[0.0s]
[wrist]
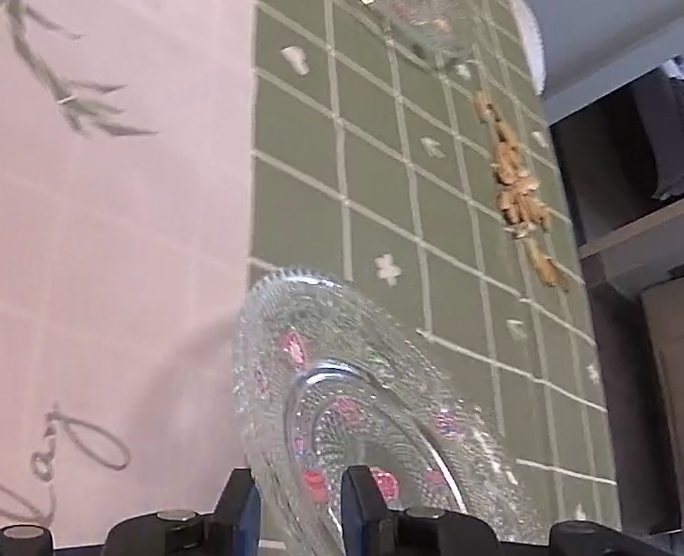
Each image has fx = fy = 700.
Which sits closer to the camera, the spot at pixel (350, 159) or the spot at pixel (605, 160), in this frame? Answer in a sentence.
The nearer one is the spot at pixel (350, 159).
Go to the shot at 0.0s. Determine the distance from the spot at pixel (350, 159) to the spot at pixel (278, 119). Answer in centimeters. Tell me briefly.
~4.2 centimetres
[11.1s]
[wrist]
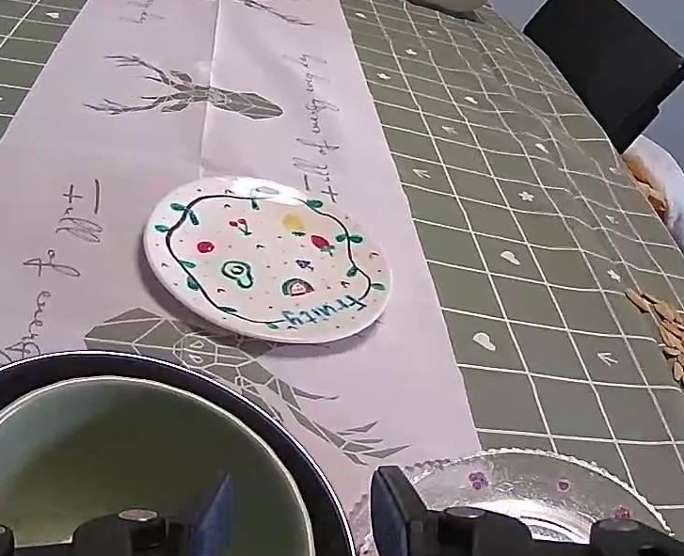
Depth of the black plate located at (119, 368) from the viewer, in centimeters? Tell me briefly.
Estimated at 20.6 centimetres.
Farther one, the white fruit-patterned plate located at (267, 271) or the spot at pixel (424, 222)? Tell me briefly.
The spot at pixel (424, 222).
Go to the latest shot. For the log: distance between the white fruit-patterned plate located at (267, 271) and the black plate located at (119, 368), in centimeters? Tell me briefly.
Somewhere around 20.0 centimetres.
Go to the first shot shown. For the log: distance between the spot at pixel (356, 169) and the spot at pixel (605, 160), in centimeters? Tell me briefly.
approx 332.9 centimetres
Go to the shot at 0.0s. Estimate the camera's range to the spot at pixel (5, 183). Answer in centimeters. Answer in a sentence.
It's roughly 17.8 centimetres from the lens.
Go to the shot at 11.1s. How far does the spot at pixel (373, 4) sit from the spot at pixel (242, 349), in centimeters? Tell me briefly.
Just about 68.7 centimetres.
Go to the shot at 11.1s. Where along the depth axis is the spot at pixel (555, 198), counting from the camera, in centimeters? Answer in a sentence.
I'd say 60.5 centimetres.
